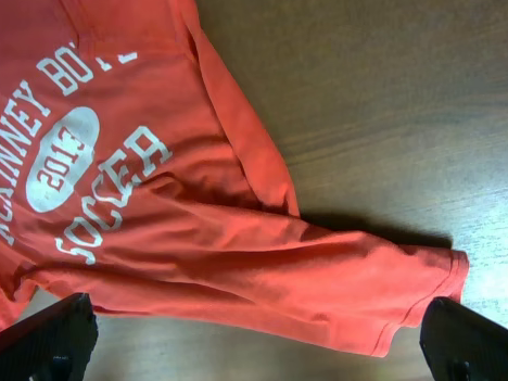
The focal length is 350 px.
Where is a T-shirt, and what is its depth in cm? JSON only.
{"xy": [103, 185], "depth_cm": 38.2}
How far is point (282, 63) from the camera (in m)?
0.323
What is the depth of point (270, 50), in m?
0.322
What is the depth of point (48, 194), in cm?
39.8
